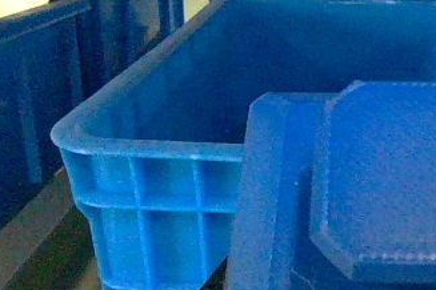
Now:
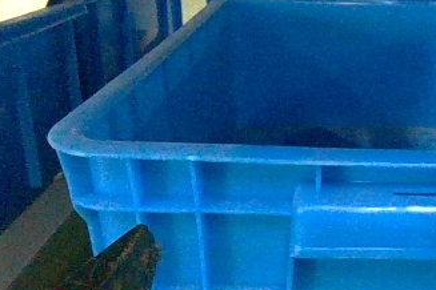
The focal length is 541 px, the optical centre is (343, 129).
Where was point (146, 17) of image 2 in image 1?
[148, 14]
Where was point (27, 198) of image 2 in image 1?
[27, 194]
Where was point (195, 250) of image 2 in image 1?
[196, 249]
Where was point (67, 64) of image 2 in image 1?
[69, 60]
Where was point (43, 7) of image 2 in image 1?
[45, 3]
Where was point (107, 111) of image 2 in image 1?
[109, 108]
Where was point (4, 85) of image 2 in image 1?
[6, 81]
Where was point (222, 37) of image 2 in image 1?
[224, 35]
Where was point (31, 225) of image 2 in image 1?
[31, 221]
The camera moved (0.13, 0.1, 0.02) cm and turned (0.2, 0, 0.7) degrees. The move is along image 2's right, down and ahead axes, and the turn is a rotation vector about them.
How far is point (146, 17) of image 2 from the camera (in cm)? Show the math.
In image 1: (148, 14)
Lens distortion: small
Corrected for the turn = (148, 14) rotated by (-0.2, 0, -0.7) degrees = (147, 18)
Disparity in x = 147 - 146 = 1 px, too small to triangulate
Depth ~ 83.3 cm
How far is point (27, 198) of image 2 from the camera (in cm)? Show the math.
In image 1: (27, 194)
Lens distortion: small
Corrected for the turn = (27, 194) rotated by (-0.2, 0, -0.7) degrees = (28, 200)
Disparity in y = 200 - 198 = 2 px, too small to triangulate
Depth ~ 49.2 cm
